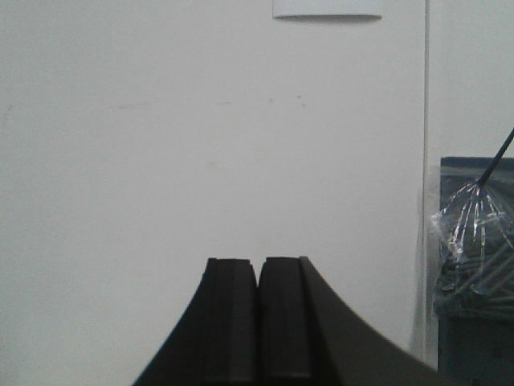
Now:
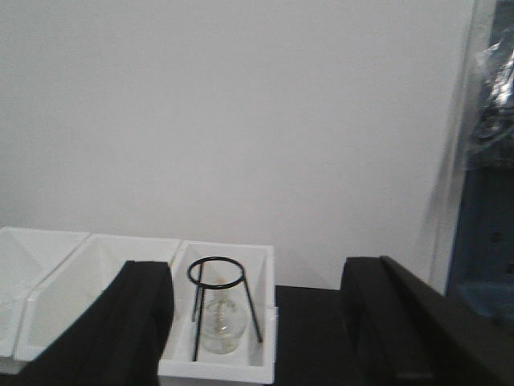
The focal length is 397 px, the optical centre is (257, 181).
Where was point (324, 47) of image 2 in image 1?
[303, 208]
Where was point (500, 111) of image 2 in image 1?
[456, 266]
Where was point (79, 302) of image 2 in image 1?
out of view
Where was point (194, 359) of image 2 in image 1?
out of view
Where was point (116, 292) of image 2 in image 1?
on the gripper
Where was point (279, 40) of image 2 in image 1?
[265, 202]
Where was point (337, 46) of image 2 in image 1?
[314, 207]
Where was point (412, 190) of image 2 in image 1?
[392, 336]
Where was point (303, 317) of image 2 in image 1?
out of view
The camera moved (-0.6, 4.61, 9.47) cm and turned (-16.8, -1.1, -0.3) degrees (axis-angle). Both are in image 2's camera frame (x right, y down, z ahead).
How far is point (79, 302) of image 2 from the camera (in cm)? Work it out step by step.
Match in image 1: out of view, so can't triangulate
Estimated depth ≈ 62.0 cm
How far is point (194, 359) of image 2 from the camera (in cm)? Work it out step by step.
Match in image 1: out of view, so can't triangulate
Estimated depth ≈ 52.2 cm
